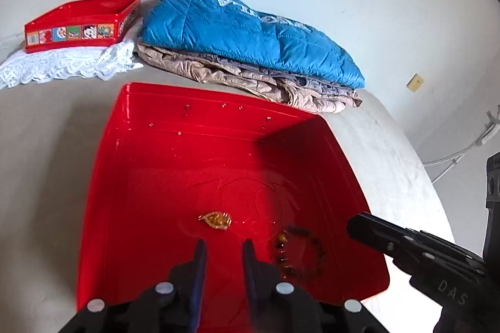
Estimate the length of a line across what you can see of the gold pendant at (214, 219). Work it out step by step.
Real span ≈ 3.1 cm
Endpoints: (200, 216), (230, 223)
Span in pixels = √((230 − 200)² + (223 − 216)²) = 31 px
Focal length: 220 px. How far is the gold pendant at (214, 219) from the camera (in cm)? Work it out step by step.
Depth = focal length × real span / span in pixels = 220 × 3.1 / 31 = 22.0 cm
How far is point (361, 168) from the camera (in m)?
0.36
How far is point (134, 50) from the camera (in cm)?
32.3
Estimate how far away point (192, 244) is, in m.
0.20
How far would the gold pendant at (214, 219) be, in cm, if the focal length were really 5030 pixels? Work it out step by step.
Depth = focal length × real span / span in pixels = 5030 × 3.1 / 31 = 503.0 cm
